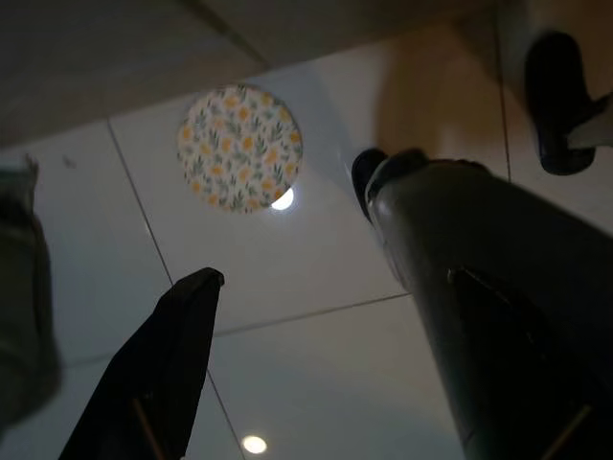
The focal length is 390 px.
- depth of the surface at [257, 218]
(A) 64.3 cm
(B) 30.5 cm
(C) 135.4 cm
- A
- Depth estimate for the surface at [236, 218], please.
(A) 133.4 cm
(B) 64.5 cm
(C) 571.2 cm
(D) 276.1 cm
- B
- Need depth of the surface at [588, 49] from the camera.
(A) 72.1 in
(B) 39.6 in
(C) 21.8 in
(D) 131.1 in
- C
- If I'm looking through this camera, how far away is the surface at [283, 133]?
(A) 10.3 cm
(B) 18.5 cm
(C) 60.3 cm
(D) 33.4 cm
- C
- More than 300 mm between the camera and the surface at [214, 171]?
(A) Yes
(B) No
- A
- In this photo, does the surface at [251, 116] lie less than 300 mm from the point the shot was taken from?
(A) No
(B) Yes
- A
